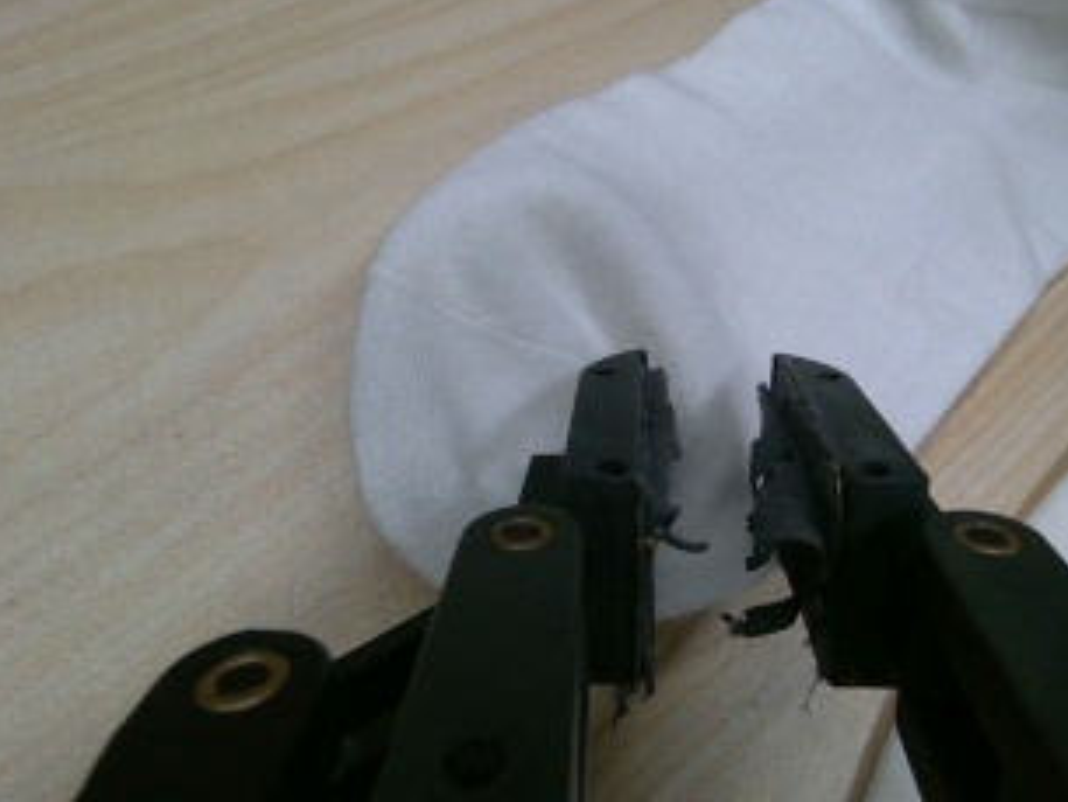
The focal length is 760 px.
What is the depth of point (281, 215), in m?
0.120
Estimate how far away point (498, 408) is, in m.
0.097
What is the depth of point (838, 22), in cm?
16.5
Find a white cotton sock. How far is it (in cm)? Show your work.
Pixel: (828, 194)
Opposite edges: (631, 77), (926, 429)
Size in the image = sqrt((926 - 631)^2 + (429 - 77)^2) = 459 px
Real size ≈ 8.5 cm
Distance from the camera = focal length * real size / size in the image = 760 * 8.5 / 459 = 14.1 cm
